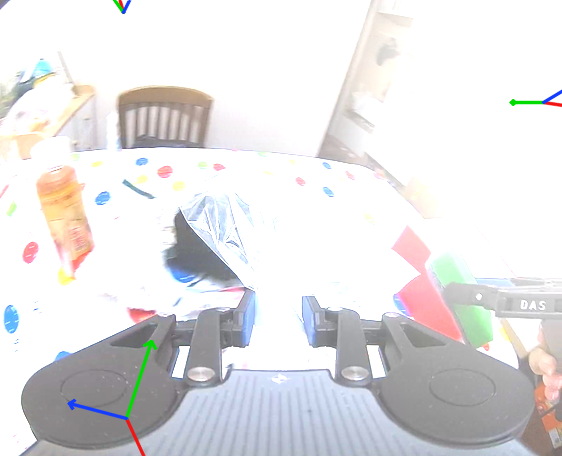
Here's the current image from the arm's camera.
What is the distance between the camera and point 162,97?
roughly 97.1 centimetres
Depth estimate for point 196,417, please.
roughly 4.3 centimetres
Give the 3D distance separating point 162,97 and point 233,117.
roughly 38.0 centimetres
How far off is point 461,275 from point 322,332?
roughly 17.5 centimetres
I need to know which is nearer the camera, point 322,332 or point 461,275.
point 322,332
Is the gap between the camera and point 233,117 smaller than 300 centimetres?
yes
